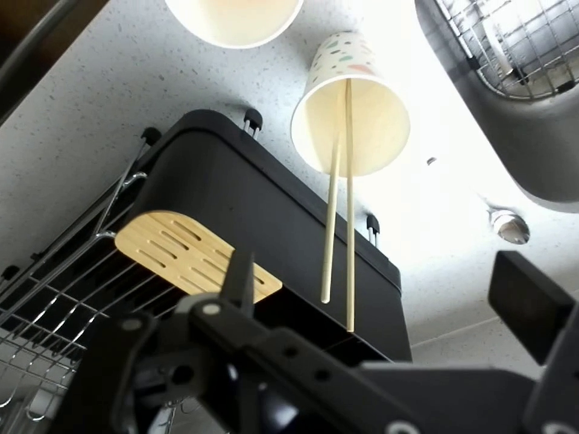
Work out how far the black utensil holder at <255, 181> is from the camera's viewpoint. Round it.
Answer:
37 cm, roughly.
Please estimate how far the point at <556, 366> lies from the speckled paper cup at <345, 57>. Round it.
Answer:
That's roughly 26 cm.
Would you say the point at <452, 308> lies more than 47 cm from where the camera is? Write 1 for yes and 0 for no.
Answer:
1
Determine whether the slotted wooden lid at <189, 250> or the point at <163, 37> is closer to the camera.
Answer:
The slotted wooden lid at <189, 250> is nearer.
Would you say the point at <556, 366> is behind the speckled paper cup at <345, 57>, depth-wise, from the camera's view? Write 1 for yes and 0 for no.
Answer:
0
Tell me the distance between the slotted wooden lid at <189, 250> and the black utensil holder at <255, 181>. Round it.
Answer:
Just about 9 cm.
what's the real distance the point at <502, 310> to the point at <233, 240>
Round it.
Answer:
It's about 19 cm.
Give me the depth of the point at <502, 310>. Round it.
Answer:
It's roughly 15 cm from the lens.
